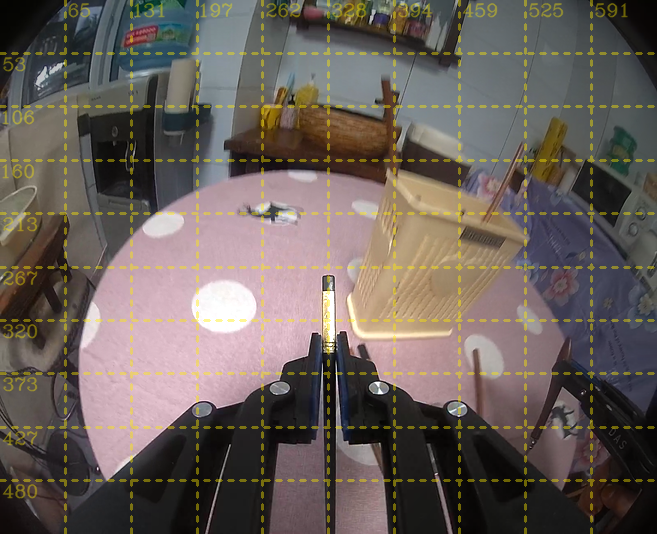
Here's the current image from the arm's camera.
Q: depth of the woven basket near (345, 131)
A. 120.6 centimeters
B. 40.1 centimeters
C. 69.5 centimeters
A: C. 69.5 centimeters
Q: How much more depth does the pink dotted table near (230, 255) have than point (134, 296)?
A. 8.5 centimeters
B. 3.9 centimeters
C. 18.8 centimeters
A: A. 8.5 centimeters
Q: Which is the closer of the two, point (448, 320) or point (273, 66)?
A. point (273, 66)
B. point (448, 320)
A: B. point (448, 320)
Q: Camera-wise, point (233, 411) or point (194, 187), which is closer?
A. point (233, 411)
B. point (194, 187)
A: A. point (233, 411)
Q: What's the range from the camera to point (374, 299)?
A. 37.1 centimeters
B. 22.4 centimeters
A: B. 22.4 centimeters
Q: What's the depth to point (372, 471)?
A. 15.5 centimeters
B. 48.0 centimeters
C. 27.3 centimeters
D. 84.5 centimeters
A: A. 15.5 centimeters
